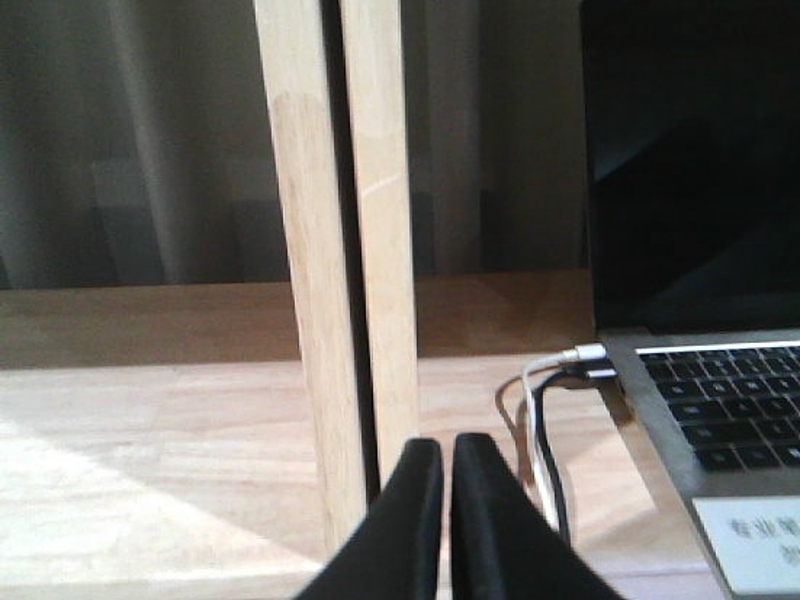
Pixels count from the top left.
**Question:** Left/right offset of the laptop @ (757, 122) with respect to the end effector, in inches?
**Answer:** 8 in right, more or less.

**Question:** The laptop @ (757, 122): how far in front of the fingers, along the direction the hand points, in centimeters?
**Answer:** The laptop @ (757, 122) is 37 cm ahead.

